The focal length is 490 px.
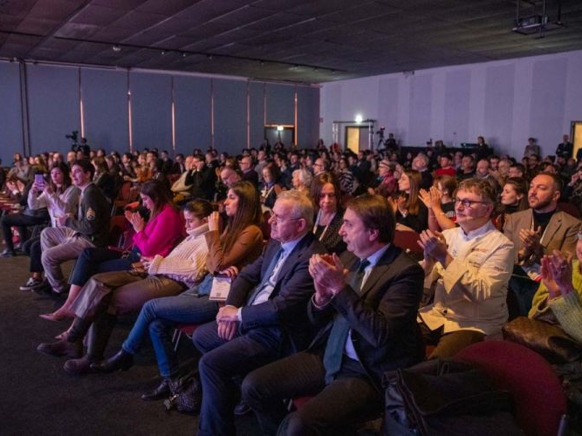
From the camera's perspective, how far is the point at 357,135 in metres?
19.0

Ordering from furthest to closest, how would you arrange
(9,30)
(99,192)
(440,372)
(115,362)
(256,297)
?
(9,30) > (99,192) > (115,362) > (256,297) > (440,372)

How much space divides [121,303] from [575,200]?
6.14 m

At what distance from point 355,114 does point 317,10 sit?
10.5 m

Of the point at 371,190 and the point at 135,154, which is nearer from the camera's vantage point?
the point at 371,190

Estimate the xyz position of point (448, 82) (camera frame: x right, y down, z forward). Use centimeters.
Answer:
(499, -429, 1542)

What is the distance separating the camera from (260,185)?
9.11 meters

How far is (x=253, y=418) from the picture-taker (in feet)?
9.15

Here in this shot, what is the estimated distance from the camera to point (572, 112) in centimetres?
1265

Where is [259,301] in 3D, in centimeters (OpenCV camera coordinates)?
(-17, 45, 264)

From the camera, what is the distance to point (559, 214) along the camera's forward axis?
3.42 m

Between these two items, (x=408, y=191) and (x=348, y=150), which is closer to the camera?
(x=408, y=191)

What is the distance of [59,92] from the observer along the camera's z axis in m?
15.3

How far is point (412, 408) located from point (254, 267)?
1.54 m

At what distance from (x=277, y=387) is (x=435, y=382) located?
0.80m

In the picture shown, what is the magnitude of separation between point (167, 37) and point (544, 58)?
9.74m

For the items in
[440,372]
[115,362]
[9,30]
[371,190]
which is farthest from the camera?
[9,30]

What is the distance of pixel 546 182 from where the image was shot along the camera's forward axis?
348 cm

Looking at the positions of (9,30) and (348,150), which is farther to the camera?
(348,150)

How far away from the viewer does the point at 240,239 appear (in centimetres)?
321

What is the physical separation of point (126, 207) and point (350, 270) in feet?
12.6

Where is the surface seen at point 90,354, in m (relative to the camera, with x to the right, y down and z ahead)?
(-1.36, 0.93, 3.34)

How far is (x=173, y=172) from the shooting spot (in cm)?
1189
